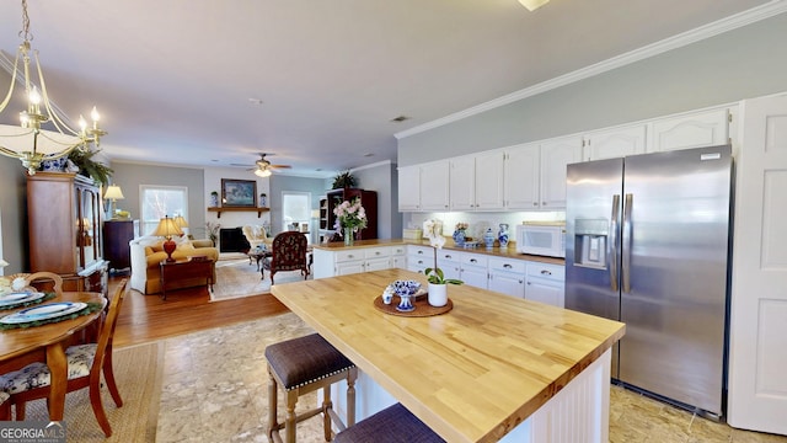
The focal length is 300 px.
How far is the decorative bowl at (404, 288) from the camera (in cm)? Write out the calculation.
Edges: (388, 286), (420, 289)
True size ≈ 16.6 cm
Apparent size = √((420 - 388)² + (289 - 286)²) = 32 px
Distance from the camera = focal length × true size / apparent size = 300 × 16.6 / 32 = 155.6 cm
